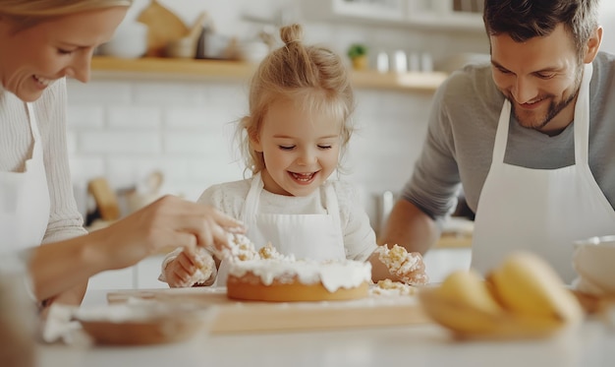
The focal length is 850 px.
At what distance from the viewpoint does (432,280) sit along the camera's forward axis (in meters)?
3.93

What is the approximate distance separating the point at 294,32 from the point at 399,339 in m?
1.24

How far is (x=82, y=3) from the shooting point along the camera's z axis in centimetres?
139

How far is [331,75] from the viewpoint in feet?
7.32

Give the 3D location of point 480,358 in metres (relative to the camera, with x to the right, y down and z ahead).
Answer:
(0.22, 0.22, 1.07)

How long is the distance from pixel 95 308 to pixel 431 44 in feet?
12.8

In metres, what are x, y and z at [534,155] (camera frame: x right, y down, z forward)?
(0.63, -0.08, 2.36)

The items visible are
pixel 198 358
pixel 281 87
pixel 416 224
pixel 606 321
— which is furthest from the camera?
pixel 416 224

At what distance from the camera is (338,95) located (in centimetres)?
221

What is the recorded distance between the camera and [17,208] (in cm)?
157

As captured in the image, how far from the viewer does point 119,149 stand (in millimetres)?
4129

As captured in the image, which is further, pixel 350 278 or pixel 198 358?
pixel 350 278

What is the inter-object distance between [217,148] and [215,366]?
3307 millimetres

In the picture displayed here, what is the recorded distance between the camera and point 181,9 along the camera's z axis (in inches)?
165

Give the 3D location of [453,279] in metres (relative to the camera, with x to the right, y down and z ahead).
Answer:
(0.20, 0.13, 1.15)

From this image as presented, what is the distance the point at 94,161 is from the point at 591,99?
2.53 m

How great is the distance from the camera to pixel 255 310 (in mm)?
1334

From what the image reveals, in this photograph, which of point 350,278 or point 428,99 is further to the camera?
point 428,99

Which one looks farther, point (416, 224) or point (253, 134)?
point (416, 224)

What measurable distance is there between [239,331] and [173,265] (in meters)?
0.54

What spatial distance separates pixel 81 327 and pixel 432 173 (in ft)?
5.54

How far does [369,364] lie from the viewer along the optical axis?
1045 mm

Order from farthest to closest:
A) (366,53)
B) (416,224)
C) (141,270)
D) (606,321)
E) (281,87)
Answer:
(366,53), (141,270), (416,224), (281,87), (606,321)
